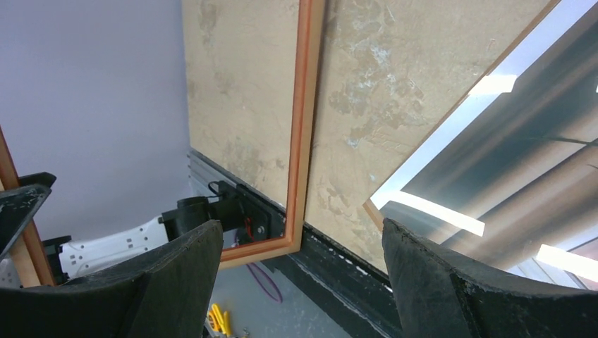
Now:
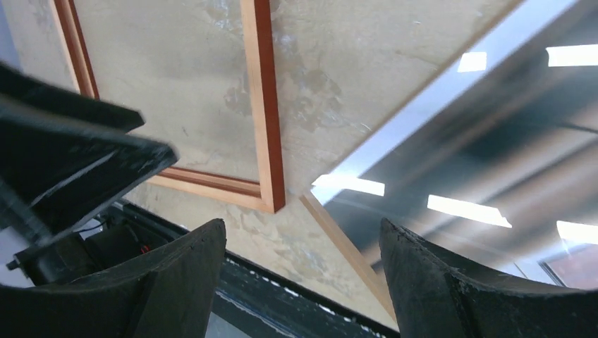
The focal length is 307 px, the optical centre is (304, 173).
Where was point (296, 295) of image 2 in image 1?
[365, 274]
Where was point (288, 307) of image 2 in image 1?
[357, 284]
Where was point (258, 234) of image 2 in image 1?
[341, 214]
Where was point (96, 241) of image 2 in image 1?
[216, 208]
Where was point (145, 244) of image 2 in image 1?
[248, 217]
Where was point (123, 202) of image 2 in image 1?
[236, 181]
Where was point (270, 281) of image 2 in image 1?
[345, 259]
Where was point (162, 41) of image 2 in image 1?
[288, 55]
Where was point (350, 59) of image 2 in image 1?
[433, 69]
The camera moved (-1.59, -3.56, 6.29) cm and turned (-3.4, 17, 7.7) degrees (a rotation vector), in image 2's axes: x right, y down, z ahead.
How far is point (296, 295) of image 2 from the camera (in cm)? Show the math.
In image 1: (365, 274)
Lens distortion: small
With the camera's turn undone = (365, 274) rotated by (3.4, -17, -7.7) degrees = (284, 250)
Shift in y = 250 - 295 = -45 px
Pixels from centre = 250 - 173 = 77 px
Depth = (focal length · move down - pixels from centre · move ahead) / shift = (307 · (-3.56) - 77 · 6.29) / (-45) = (-1092.92 - 484.33) / (-45) = -1577.25 / (-45) = 35.0 cm
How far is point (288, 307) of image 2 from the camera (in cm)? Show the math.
In image 1: (357, 284)
Lens distortion: small
With the camera's turn undone = (357, 284) rotated by (3.4, -17, -7.7) degrees = (278, 261)
Shift in y = 261 - 307 = -46 px
Pixels from centre = 261 - 173 = 88 px
Depth = (focal length · move down - pixels from centre · move ahead) / shift = (307 · (-3.56) - 88 · 6.29) / (-46) = (-1092.92 - 553.52) / (-46) = -1646.44 / (-46) = 35.8 cm
